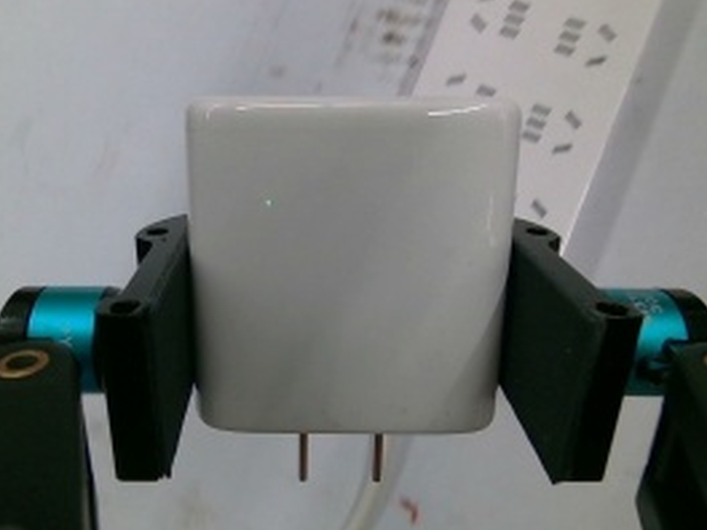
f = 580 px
**The gripper is over the white square plug adapter and must go to the power strip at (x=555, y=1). Which way across the image should it move, left or right?**
right

**The arm nudges the power strip directly toward the white square plug adapter. In which image direction does the power strip move, left or right?**
left

**A rope from the camera is just long enough to reach the white square plug adapter. Would it reach the power strip too?**
no

**If the camera may only move in a straight line, which of the power strip or the white square plug adapter is the longer trip to bump?**
the power strip

